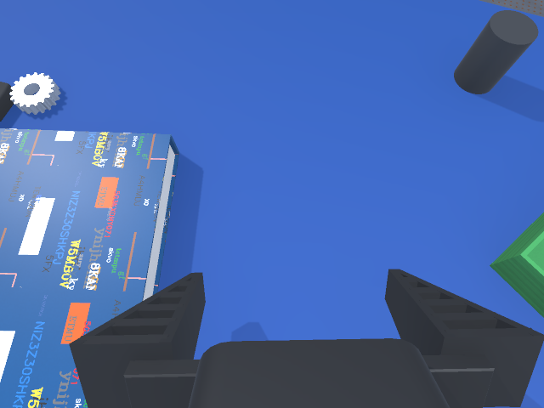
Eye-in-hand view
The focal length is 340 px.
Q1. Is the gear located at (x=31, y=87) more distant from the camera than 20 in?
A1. no

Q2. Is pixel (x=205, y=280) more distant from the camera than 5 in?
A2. yes

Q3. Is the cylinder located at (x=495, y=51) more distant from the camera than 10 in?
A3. no

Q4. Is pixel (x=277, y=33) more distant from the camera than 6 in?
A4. yes

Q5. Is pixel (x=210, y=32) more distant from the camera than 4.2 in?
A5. yes

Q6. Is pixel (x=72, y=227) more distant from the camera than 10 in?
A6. no

